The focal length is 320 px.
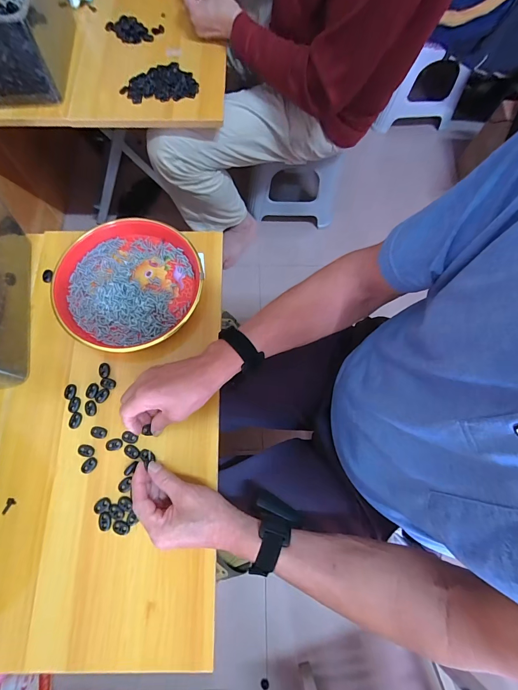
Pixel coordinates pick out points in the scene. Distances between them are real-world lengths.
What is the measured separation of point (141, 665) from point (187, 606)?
0.228 ft

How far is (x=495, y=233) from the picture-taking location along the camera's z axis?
0.804 ft

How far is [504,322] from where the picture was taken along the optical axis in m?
0.223

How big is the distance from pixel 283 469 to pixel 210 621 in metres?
0.203

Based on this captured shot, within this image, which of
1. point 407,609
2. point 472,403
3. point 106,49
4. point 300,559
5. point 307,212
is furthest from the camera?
point 307,212

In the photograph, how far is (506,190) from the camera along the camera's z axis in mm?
236

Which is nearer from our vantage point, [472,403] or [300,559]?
[472,403]

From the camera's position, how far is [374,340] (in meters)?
0.439

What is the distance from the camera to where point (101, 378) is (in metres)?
0.451

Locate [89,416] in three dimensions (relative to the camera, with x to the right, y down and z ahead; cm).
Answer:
(-23.6, 10.0, 43.6)

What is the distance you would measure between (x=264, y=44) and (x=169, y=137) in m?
0.236

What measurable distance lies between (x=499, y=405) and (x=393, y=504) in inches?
7.46

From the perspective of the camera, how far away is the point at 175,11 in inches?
27.91

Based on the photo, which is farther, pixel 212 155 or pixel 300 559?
pixel 212 155

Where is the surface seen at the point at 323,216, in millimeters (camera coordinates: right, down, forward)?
(203, -412, 1074)

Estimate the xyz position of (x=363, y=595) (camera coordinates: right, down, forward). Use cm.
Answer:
(10.0, 24.2, 30.6)

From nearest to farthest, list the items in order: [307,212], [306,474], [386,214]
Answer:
[306,474]
[307,212]
[386,214]

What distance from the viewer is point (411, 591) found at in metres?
0.298

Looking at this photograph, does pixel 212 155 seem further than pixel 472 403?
Yes

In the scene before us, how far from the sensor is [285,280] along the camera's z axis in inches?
42.98

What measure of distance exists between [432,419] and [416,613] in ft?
0.586

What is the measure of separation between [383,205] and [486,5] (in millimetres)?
564

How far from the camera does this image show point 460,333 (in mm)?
259
